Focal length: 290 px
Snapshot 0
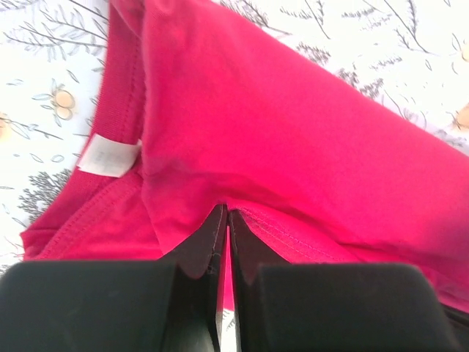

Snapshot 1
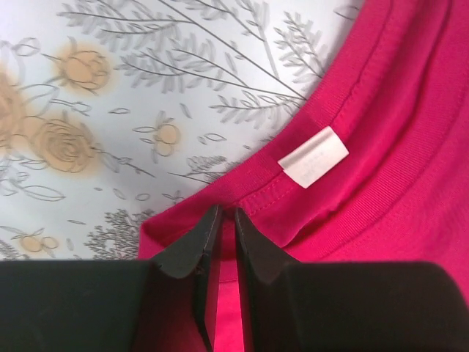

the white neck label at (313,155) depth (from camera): 13 cm.
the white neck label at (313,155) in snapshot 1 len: 3 cm.
